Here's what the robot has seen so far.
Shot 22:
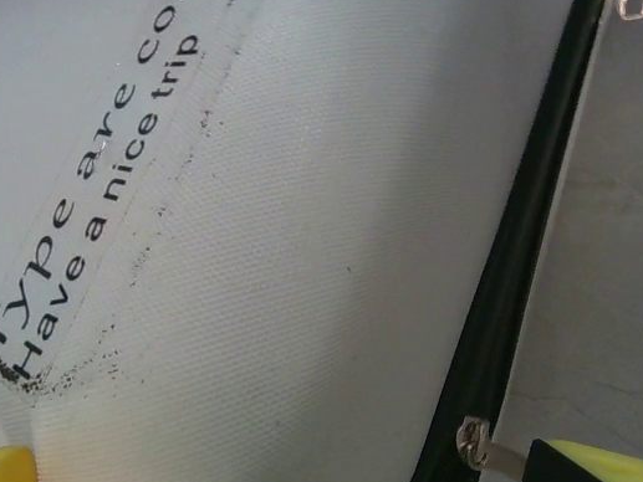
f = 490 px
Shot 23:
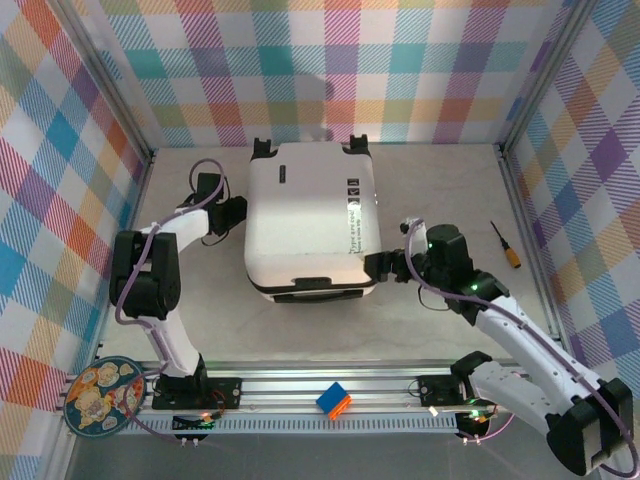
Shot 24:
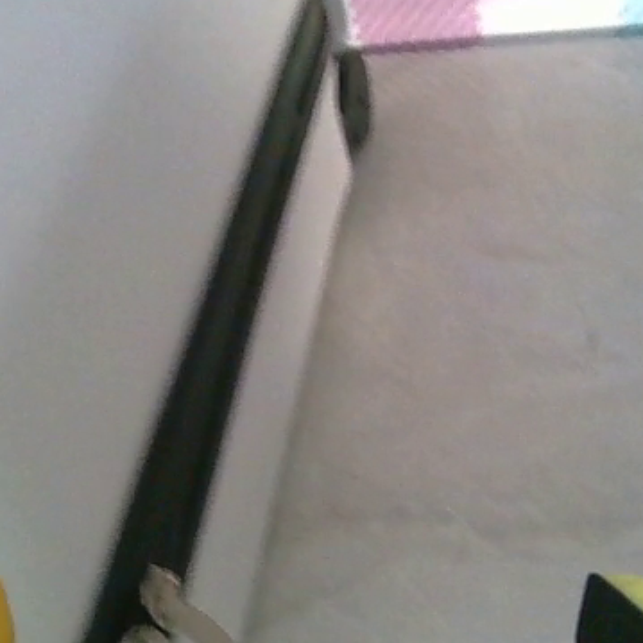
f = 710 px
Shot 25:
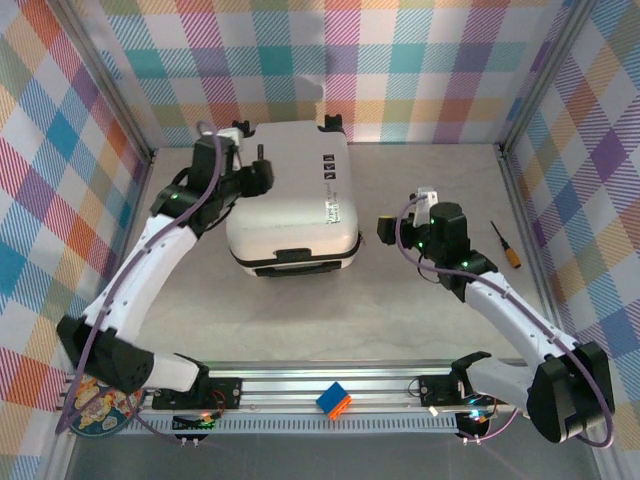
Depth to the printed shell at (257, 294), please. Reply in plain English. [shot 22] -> The camera is separated from the printed shell at (257, 294) by 3in.
